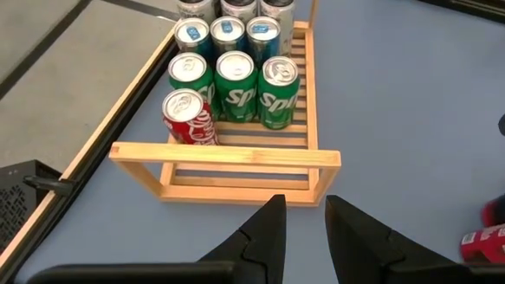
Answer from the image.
Measured at the fingertips, my distance to the green can @ <280, 79> is 32.5 cm.
Looking down the gripper's axis, the fingertips are behind the red Coca-Cola can @ <187, 116> by 27.6 cm.
The side offset from the fingertips to the red Coca-Cola can @ <187, 116> works out to 13.5 cm to the left.
